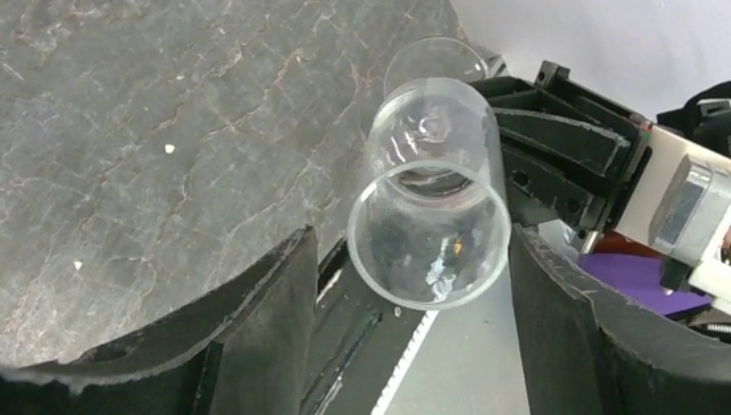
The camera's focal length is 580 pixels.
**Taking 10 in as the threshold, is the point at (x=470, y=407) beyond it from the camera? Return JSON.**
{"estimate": true}

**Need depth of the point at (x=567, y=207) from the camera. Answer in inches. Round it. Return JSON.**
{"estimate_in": 12}

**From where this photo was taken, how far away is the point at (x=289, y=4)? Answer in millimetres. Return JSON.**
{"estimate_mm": 517}

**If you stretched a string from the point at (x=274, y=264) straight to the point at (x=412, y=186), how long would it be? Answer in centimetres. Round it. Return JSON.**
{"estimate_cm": 7}

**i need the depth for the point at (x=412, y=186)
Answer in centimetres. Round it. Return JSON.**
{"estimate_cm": 18}

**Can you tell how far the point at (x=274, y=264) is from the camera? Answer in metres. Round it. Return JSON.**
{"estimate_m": 0.11}

